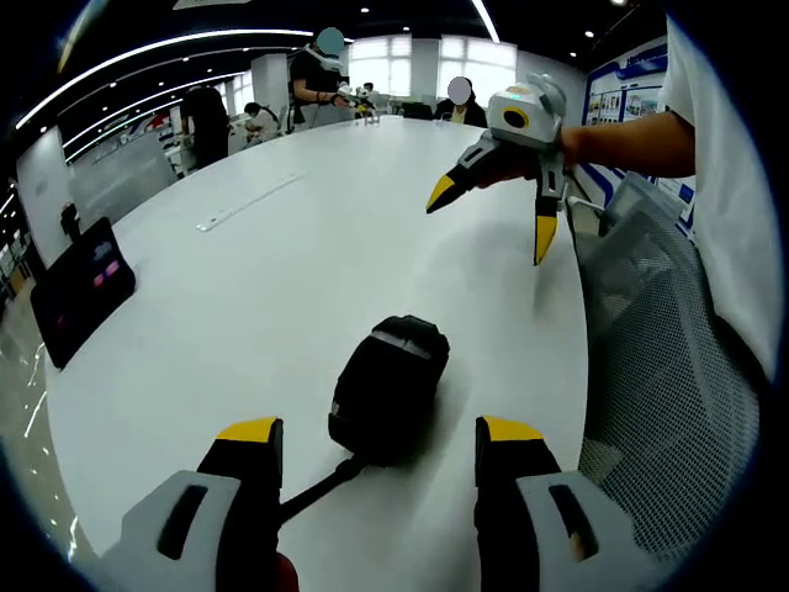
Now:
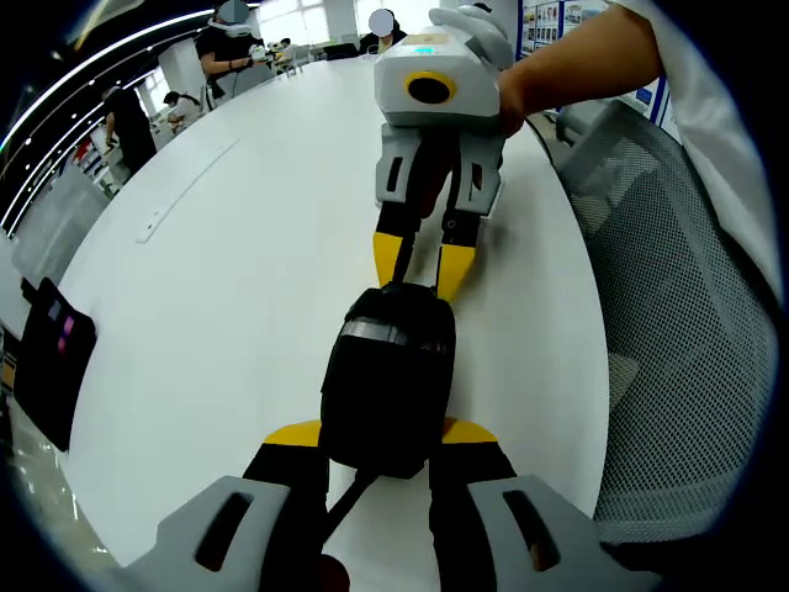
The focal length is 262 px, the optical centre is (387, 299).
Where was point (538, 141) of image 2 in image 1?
[569, 228]
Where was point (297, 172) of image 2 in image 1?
[357, 214]
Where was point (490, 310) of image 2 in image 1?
[486, 358]
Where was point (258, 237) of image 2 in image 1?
[313, 257]
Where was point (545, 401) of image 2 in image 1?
hidden
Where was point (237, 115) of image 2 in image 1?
[313, 146]
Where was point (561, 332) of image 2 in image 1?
[546, 390]
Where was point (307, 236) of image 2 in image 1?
[354, 267]
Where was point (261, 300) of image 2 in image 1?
[303, 305]
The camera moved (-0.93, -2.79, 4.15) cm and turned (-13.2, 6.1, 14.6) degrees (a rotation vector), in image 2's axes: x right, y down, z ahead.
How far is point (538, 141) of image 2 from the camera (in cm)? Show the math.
Match in image 1: (569, 228)
Lens distortion: too large to triangulate
Depth by eye ~ 33.5 cm
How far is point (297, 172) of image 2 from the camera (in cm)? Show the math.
Match in image 1: (357, 214)
Lens distortion: too large to triangulate
Depth by eye ~ 30.7 cm
